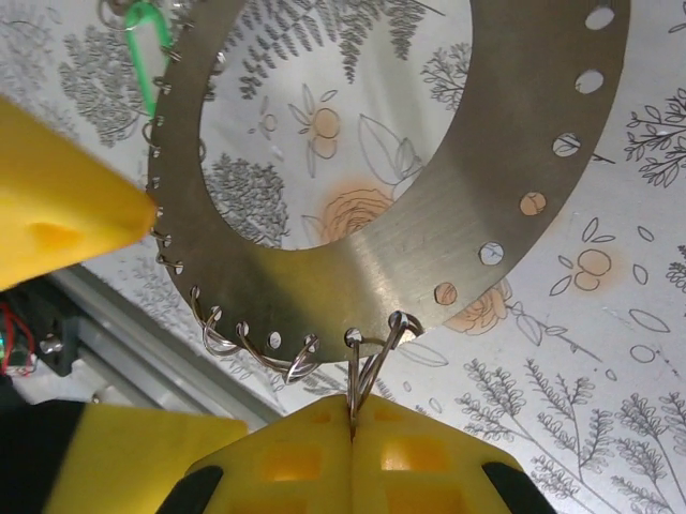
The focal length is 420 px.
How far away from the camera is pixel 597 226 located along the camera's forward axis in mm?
120

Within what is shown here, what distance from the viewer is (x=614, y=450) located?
14.0 centimetres

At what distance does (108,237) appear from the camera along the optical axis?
0.072 m

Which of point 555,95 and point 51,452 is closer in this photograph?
point 555,95

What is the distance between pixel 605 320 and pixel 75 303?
30.1cm

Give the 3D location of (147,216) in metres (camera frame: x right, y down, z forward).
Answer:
(-0.038, -0.008, 0.080)

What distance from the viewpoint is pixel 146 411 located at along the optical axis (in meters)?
0.139

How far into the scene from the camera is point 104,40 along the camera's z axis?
0.183 metres

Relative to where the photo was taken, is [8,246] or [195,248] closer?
[8,246]

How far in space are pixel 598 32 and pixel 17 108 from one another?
10.4 centimetres

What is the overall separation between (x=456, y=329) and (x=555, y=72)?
98 millimetres

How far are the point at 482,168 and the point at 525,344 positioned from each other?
0.086 metres

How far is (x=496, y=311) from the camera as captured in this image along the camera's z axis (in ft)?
0.468

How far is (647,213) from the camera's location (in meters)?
0.113

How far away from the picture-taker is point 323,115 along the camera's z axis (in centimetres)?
14.8

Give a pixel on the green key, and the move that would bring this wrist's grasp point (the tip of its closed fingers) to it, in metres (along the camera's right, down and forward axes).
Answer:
[145, 32], offset (-0.084, -0.128, 0.076)

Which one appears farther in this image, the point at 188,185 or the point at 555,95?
the point at 188,185

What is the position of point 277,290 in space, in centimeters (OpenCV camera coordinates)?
(-1.7, 0.9, 10.5)
